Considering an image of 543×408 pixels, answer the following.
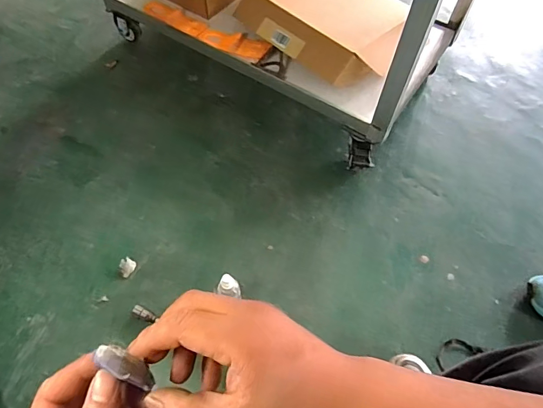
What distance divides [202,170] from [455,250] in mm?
621

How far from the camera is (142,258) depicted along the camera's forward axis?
0.898 m

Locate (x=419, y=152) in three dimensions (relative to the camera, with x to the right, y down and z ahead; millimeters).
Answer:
(378, -132, 1049)

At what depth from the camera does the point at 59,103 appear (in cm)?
115.8

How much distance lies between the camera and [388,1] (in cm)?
100.3

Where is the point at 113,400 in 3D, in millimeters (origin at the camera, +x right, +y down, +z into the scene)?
(-105, 130, 270)

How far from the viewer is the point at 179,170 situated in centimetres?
102.4

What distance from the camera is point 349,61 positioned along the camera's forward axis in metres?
0.929

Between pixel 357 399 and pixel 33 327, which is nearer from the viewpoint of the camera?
pixel 357 399

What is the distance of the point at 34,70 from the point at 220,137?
2.050 feet

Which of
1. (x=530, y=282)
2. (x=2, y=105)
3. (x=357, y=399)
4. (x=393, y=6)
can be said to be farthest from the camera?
(x=2, y=105)

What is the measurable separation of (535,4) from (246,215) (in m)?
1.225

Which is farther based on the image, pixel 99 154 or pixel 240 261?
pixel 99 154

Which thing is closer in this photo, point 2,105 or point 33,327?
point 33,327

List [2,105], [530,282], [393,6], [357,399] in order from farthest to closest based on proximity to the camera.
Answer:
[2,105] → [393,6] → [530,282] → [357,399]

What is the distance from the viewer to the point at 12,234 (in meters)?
0.921

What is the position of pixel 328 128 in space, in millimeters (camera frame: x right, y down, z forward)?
(150, -199, 1075)

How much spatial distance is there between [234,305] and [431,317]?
676 mm

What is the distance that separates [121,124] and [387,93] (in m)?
0.698

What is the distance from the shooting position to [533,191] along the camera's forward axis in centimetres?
101.0

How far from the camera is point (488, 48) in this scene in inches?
49.04

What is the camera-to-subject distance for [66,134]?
1.091 meters

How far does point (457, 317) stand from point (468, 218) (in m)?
0.245
